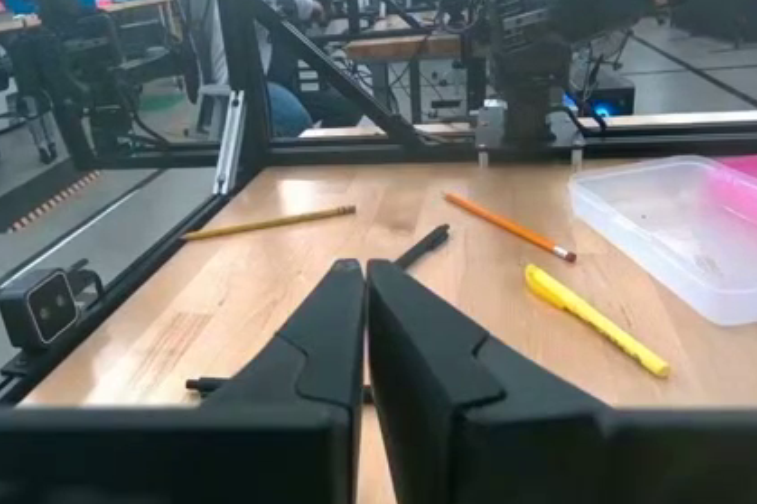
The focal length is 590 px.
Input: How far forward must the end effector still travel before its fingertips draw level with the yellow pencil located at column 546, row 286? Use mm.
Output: 284mm or so.
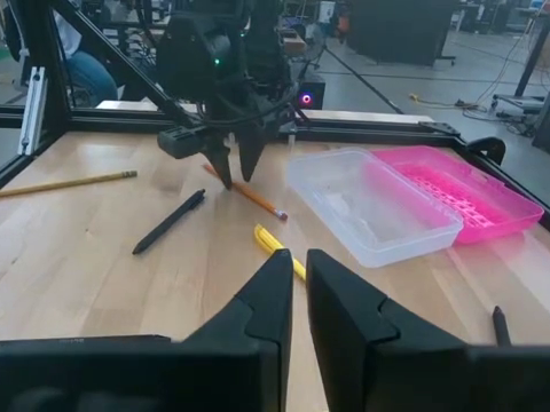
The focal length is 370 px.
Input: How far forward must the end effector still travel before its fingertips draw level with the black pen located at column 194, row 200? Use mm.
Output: 345mm or so.
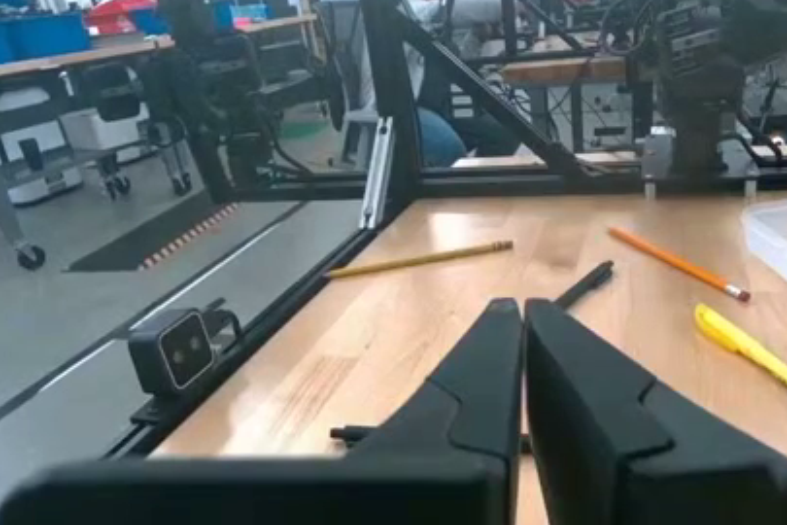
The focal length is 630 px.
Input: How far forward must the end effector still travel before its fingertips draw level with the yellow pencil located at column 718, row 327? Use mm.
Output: 284mm or so.
